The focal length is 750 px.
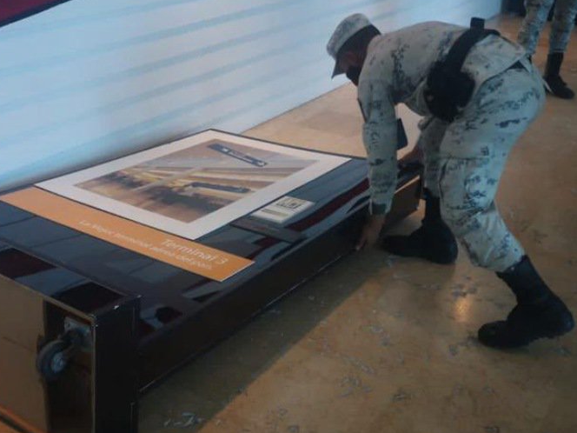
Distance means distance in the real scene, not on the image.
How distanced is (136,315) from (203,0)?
2.03m

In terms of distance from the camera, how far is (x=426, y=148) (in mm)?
2449

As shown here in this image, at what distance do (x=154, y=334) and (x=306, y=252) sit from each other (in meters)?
0.61

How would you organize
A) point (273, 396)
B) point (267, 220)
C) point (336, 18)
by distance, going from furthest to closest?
point (336, 18) → point (267, 220) → point (273, 396)

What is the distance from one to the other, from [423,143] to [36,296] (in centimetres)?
142

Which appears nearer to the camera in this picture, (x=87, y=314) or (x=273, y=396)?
(x=87, y=314)

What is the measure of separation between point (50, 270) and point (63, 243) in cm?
49

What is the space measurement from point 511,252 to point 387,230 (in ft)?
2.46

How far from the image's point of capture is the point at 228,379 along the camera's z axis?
186cm

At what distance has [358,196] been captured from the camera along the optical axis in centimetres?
247

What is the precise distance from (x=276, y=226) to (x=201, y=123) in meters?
1.27

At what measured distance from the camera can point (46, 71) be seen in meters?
2.48

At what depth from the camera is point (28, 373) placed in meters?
1.54

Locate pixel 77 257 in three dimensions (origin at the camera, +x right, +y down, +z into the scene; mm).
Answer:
(-553, 108, 1945)

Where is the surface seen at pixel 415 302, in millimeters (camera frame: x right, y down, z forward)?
(377, 255, 2257)

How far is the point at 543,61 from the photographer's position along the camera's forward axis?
5169 mm

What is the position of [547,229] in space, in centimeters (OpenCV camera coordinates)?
(93, 5, 276)

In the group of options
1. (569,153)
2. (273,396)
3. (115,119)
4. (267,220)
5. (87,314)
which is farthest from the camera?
(569,153)

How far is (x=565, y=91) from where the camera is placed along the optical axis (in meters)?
4.43

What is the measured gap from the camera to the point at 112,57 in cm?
275

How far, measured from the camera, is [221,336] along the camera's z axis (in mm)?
1897

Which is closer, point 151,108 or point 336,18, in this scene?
point 151,108

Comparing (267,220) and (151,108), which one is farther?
(151,108)
